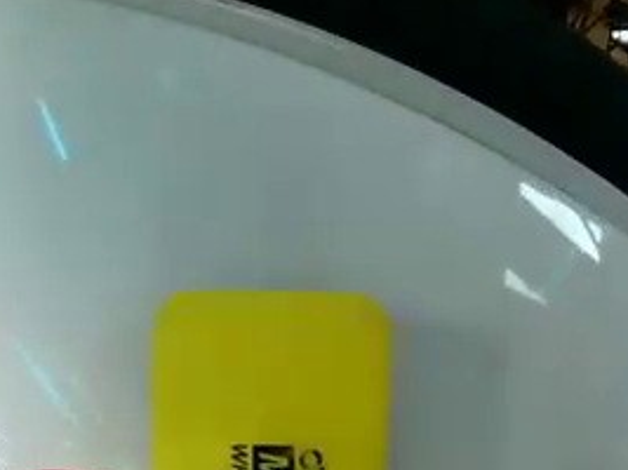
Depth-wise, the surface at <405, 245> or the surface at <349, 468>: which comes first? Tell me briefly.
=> Looks like the surface at <349, 468>.
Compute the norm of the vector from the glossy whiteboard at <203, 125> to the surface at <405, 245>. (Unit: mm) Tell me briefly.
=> Best guess: 67 millimetres.
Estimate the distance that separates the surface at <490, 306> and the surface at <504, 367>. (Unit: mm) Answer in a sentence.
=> That's roughly 19 millimetres.
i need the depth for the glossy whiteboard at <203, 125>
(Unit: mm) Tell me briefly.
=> 139 millimetres or so.
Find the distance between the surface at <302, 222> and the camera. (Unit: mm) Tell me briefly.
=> Close to 137 millimetres.
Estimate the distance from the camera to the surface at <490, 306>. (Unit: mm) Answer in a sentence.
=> The camera is 141 millimetres from the surface at <490, 306>.
